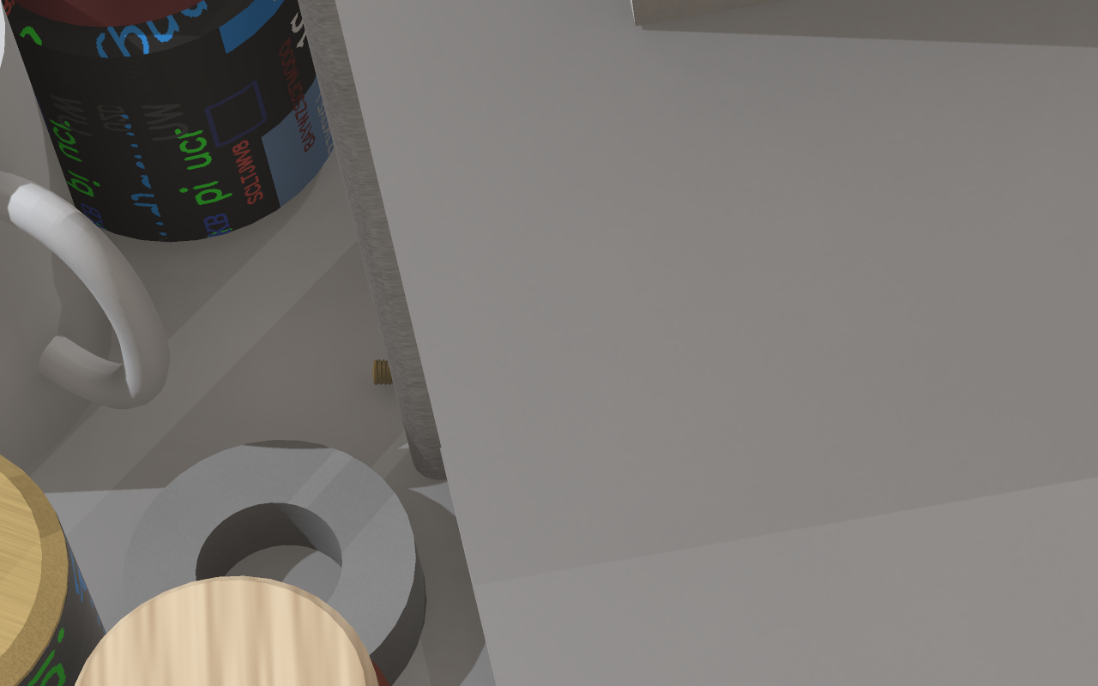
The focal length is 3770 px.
1. From the camera, how far is pixel (623,552) (centimetres)? Number only.
48.5
2. From the camera, how far is the mug at pixel (51,298) (centimetres)? Number only.
82.6
3. From the camera, how far is pixel (10,165) (centimetres)? Number only.
78.7
4. From the camera, how far is pixel (920,500) (centimetres)? Number only.
48.5
5. From the camera, how far is pixel (1077,180) (centimetres)? Number only.
50.9
6. From the camera, how far is pixel (275,562) (centimetres)? Number only.
83.5
